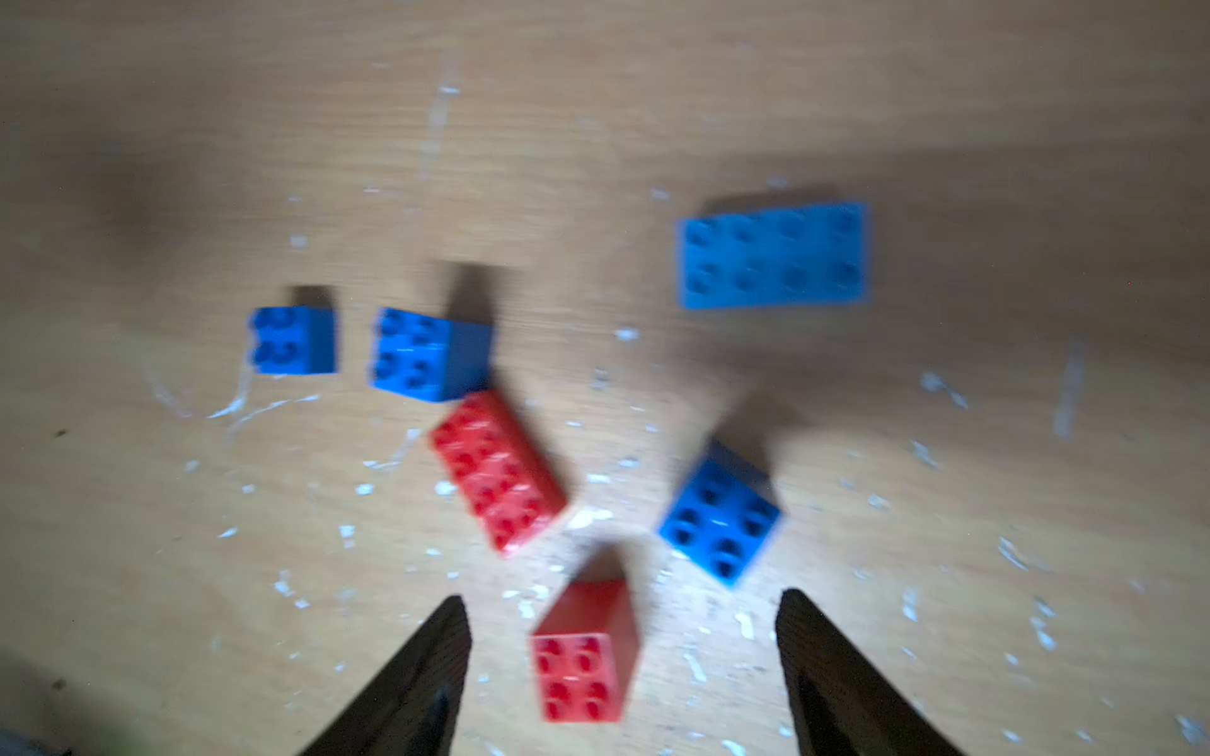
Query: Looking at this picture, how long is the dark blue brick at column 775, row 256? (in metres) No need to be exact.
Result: Somewhere around 0.06 m.
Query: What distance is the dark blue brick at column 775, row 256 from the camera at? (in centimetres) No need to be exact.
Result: I'd estimate 15 cm.
